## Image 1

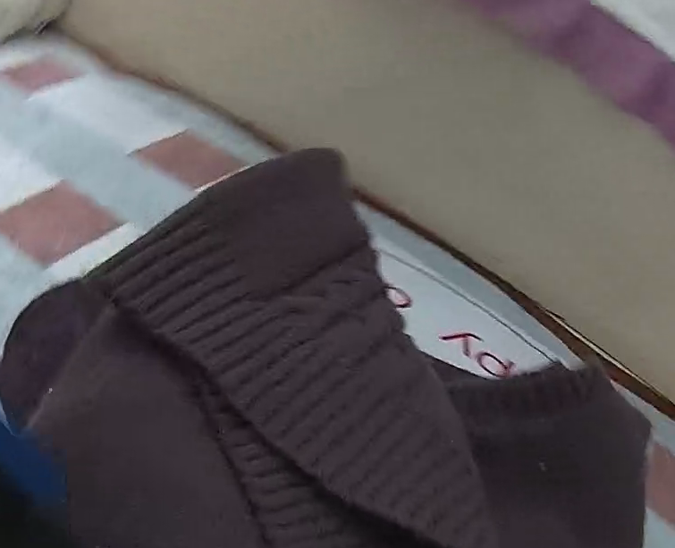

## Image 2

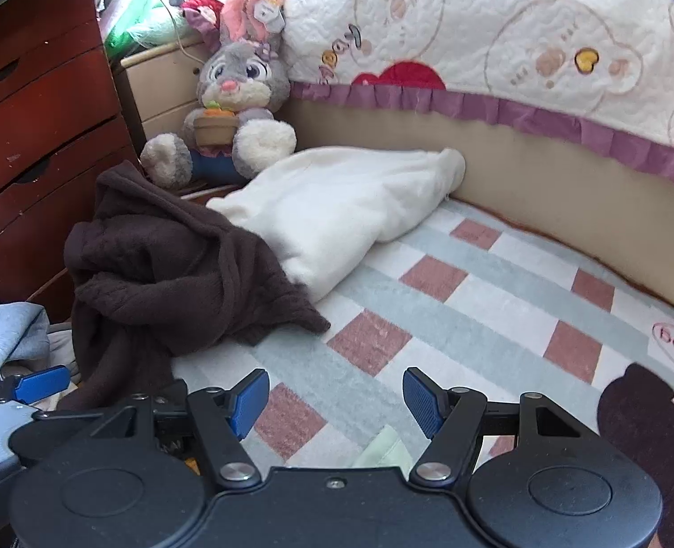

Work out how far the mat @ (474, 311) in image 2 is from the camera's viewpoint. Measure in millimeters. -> I'd estimate 354 millimeters.
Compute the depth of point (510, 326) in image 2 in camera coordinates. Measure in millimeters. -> 332 millimeters or so.
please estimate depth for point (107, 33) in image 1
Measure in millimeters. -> 585 millimeters or so.
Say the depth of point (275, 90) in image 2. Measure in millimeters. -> Estimated at 610 millimeters.
